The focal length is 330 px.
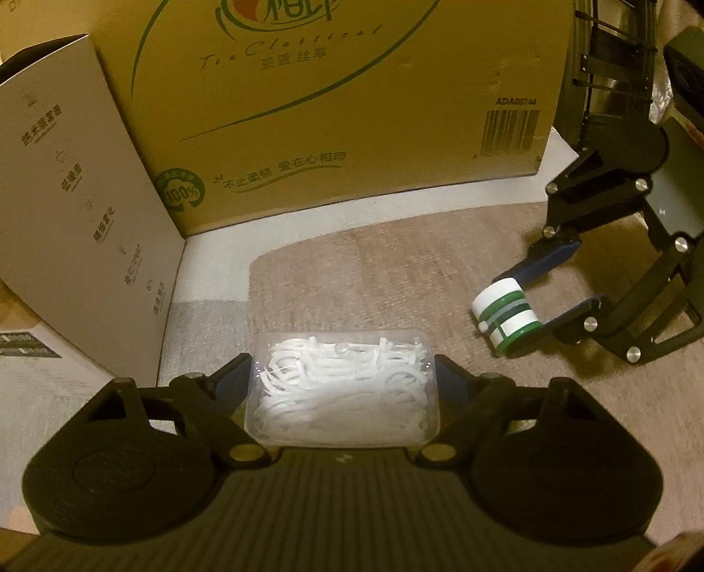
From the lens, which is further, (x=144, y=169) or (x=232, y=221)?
(x=232, y=221)

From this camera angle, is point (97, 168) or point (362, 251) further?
point (362, 251)

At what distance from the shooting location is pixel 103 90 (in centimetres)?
12.7

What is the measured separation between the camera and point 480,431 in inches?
2.61

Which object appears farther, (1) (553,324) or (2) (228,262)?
(2) (228,262)

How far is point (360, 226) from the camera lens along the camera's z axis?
232mm

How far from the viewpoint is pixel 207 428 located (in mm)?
67

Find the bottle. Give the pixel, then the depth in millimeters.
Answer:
(506, 319), 153 millimeters

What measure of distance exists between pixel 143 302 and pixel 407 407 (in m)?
0.16

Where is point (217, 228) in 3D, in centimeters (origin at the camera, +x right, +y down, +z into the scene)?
(-9.9, -4.1, 24.4)

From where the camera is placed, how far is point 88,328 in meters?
0.12

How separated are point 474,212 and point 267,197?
15.5 cm

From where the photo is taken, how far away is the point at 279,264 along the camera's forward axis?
21.6cm

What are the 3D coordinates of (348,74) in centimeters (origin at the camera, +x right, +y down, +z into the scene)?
(0.3, -12.2, 16.8)

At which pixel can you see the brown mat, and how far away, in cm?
(396, 264), 20.9 cm

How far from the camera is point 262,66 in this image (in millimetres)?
155

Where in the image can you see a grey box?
(79, 198)

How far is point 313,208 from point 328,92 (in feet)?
0.31

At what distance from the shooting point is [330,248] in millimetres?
222

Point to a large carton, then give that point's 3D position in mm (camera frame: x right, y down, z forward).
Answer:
(330,88), at (-8, -115, 174)

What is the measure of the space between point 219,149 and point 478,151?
0.19 meters
